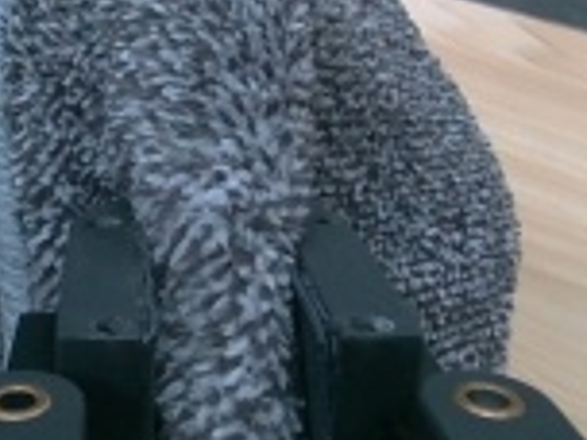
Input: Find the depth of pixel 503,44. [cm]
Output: Around 39.2 cm.
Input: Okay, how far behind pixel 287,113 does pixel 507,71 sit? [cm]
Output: Roughly 28.8 cm farther from the camera.
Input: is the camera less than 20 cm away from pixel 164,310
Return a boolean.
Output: true
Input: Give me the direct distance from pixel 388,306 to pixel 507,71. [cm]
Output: Best guess: 32.0 cm.
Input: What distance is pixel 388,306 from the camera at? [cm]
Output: Estimated at 7.9 cm.
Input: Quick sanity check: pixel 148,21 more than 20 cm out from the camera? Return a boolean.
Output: false
